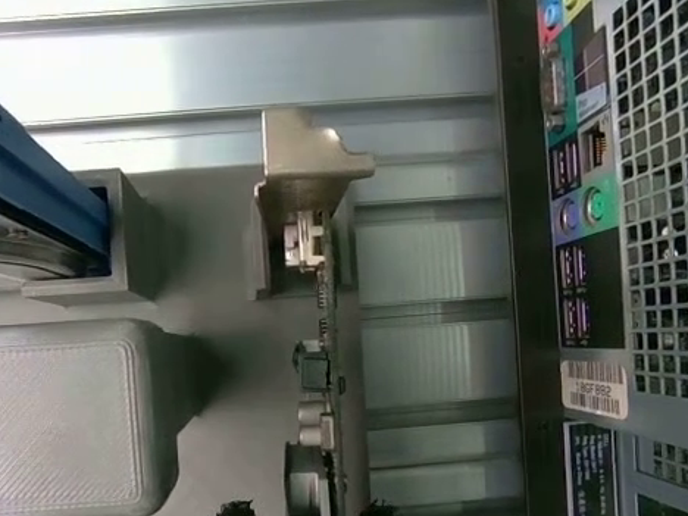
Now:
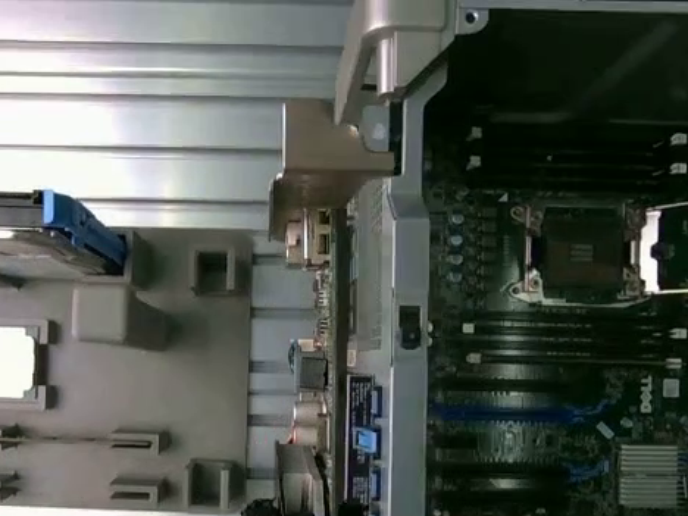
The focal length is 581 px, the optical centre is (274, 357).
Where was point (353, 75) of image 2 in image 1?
out of view
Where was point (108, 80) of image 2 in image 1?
out of view
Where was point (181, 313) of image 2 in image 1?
[233, 337]
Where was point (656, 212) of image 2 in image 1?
out of view
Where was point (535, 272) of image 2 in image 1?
out of view
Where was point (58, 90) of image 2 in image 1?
out of view
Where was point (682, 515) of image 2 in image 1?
out of view
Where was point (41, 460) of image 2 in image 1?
out of view
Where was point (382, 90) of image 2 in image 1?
out of view
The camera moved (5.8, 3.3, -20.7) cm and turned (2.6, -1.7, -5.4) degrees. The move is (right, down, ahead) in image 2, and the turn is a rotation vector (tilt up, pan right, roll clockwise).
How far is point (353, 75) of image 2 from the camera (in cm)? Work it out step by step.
In image 1: out of view, so can't triangulate
Depth by eye ≈ 31.1 cm
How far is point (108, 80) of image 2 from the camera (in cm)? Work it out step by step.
In image 1: out of view, so can't triangulate
Depth by eye ≈ 43.8 cm
